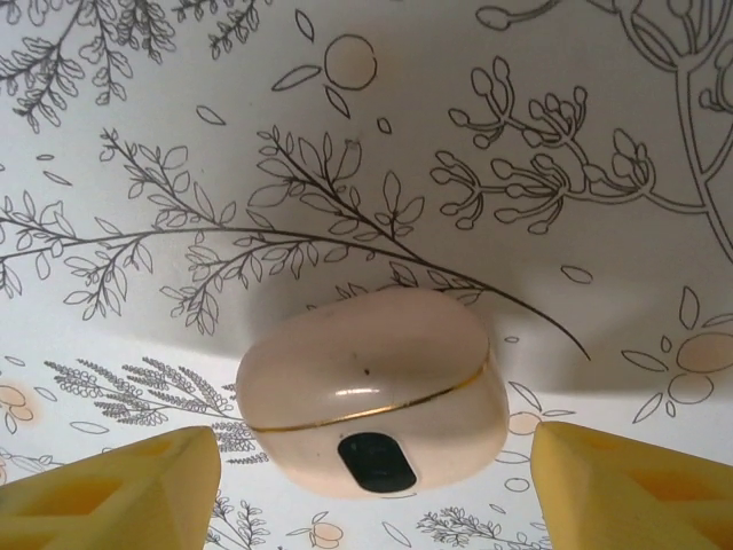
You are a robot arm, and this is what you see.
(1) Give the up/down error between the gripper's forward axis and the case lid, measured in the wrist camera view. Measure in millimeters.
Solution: up by 27 millimeters
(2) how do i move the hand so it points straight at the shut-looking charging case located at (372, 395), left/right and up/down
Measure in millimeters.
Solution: left by 1 millimeter, up by 19 millimeters
